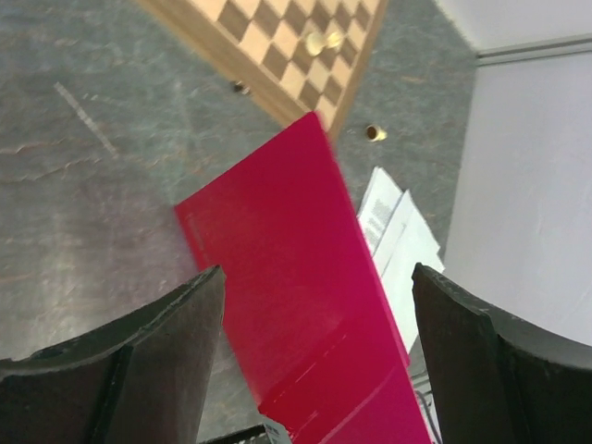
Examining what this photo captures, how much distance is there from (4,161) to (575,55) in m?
0.938

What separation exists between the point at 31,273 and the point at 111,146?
0.390ft

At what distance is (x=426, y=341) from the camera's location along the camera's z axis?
0.127 metres

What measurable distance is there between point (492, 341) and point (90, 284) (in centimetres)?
35.3

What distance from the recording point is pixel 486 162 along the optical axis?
0.850 metres

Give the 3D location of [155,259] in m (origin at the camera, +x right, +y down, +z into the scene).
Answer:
(-0.134, 0.036, 0.395)

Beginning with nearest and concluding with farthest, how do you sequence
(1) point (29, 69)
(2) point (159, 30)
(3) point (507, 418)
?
1. (3) point (507, 418)
2. (1) point (29, 69)
3. (2) point (159, 30)

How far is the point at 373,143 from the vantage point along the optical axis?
0.619 m

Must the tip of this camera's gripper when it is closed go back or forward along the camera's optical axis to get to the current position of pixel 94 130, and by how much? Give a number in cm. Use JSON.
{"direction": "forward", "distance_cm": 19.5}

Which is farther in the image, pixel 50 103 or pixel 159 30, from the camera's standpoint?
pixel 159 30

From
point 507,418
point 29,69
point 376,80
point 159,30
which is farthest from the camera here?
point 376,80

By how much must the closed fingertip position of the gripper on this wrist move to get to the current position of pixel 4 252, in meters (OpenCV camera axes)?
(-0.225, 0.003, 0.162)

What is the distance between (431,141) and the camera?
747 millimetres

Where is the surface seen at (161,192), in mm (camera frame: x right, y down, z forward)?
(-127, -28, 391)

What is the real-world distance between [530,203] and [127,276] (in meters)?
0.753

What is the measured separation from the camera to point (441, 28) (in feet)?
2.382

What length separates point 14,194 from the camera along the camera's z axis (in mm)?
311

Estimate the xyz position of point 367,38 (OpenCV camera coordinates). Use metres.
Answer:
(0.098, -0.250, 0.539)

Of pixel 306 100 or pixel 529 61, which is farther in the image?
pixel 529 61

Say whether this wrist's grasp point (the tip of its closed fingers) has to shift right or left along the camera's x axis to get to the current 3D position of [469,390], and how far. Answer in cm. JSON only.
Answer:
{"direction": "right", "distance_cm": 3.2}

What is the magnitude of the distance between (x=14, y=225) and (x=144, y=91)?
0.152m

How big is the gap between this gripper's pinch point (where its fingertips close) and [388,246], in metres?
0.553

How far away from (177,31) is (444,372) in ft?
1.240

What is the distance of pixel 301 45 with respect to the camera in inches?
17.96

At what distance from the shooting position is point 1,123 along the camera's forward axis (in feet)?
0.988

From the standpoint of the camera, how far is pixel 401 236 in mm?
707
